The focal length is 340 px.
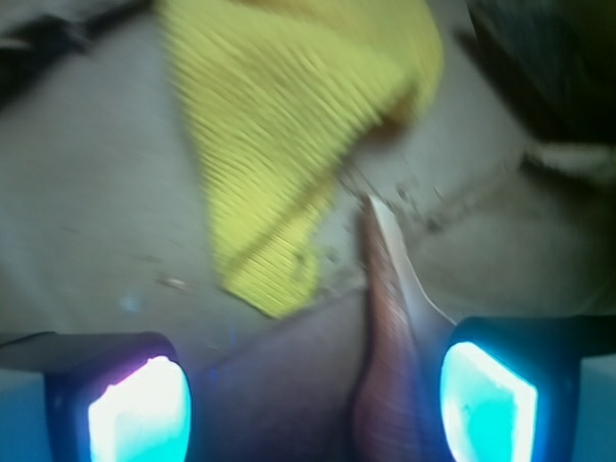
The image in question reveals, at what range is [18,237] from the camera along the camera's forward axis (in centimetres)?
9.0

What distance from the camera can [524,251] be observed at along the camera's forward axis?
0.309 ft

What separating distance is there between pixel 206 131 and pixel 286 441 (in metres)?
0.08

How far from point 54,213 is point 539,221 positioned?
0.14m

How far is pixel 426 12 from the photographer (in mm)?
97

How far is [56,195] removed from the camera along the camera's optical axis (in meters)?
0.09

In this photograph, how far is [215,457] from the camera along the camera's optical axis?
0.284ft

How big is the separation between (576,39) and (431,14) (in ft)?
0.14

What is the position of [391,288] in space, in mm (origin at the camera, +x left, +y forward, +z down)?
(-23, 92, 15)

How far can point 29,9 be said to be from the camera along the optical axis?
0.250ft

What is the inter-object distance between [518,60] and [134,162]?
11.3cm

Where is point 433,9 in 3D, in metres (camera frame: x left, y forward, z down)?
(-0.040, 0.104, -0.070)

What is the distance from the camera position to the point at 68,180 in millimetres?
93

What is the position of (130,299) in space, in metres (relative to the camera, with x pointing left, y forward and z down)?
(0.050, 0.092, 0.019)

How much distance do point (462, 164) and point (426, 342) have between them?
0.05 m

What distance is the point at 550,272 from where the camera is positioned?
94 millimetres

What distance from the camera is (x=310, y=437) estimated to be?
0.09 meters

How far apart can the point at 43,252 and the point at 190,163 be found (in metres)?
0.05
